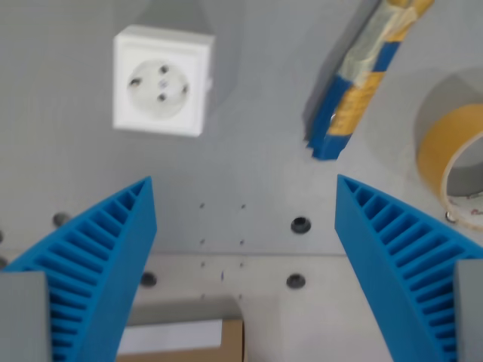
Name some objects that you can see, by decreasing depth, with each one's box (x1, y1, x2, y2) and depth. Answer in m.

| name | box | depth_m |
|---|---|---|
| yellow tape roll | [417, 104, 483, 231] | 0.350 |
| blue and yellow block | [308, 0, 433, 161] | 0.327 |
| white power socket | [113, 25, 214, 137] | 0.324 |

